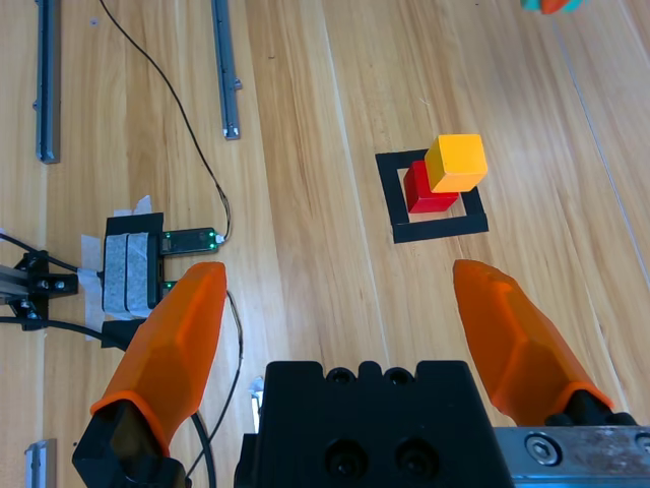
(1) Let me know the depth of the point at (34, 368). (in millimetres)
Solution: 360 mm
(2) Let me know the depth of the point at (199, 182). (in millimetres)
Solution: 413 mm
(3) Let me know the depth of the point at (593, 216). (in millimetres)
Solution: 426 mm
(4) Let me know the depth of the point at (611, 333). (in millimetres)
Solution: 394 mm
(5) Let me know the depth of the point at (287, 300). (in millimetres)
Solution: 388 mm
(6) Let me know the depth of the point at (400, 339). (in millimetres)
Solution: 383 mm
